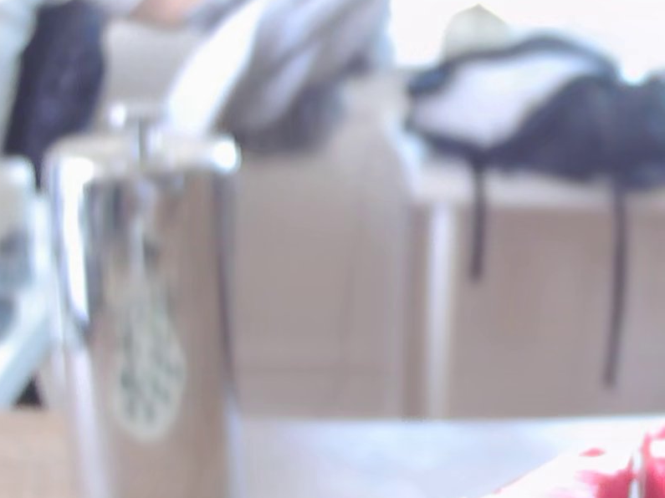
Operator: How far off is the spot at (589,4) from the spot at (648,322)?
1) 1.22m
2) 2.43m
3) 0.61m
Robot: 3) 0.61m
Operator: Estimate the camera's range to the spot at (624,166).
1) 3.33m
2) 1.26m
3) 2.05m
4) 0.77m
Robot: 2) 1.26m
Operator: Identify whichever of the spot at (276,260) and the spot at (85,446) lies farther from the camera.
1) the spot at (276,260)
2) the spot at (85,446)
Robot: 1) the spot at (276,260)
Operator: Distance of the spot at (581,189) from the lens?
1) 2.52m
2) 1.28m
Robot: 2) 1.28m
